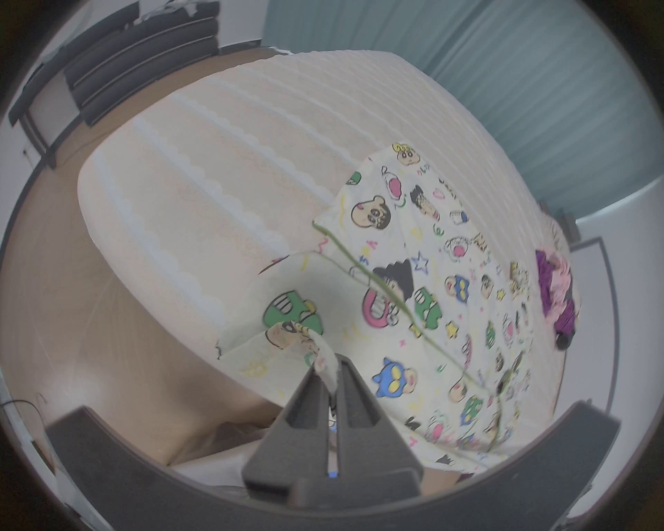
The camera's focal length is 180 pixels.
Q: Farther one, the spot at (333, 143) or the spot at (211, 219)?
A: spot at (333, 143)
Q: Range to the spot at (378, 370) in centimetres? Just the number.
A: 15.1
Q: Which is at a greater distance from the camera, the spot at (406, 179) or the spot at (386, 255)?
A: spot at (406, 179)
Q: depth from camera for the spot at (444, 382)
(Unit: centimetres) Just the number.
A: 17.6
